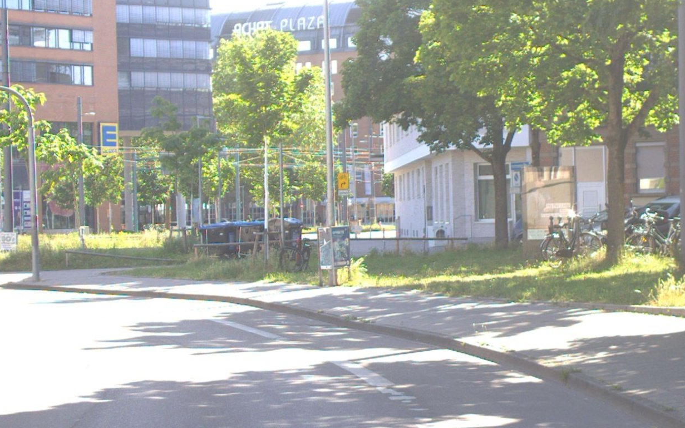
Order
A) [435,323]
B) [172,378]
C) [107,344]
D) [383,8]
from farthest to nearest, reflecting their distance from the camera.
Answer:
[383,8] → [435,323] → [107,344] → [172,378]

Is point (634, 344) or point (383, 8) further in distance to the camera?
point (383, 8)

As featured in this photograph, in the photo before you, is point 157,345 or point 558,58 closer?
point 157,345

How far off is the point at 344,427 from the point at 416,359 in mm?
7211

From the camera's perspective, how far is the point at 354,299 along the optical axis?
112 ft

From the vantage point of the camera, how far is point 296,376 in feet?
63.5

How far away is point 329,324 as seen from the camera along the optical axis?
29.1 m

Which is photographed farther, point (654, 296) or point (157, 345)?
point (654, 296)

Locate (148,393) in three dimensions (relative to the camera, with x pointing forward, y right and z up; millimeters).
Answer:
(17248, -1759, -1618)

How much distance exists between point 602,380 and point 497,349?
508cm

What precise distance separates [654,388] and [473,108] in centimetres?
3388

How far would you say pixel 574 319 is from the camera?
25.7 metres

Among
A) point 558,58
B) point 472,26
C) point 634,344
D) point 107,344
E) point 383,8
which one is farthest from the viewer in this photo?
point 383,8

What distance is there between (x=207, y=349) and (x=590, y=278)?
12.1 meters

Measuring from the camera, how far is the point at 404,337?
26.1 meters

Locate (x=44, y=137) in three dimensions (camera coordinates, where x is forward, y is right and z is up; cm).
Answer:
(6496, -1017, 261)

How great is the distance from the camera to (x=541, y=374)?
1965 cm

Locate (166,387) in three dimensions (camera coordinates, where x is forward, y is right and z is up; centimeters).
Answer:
(1787, -166, -162)

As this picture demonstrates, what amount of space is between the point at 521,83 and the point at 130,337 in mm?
19637

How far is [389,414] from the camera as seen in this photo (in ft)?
50.6

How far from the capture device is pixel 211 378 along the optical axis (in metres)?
18.8

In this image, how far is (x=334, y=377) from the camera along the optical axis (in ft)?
63.3

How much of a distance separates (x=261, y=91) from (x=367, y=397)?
103 feet
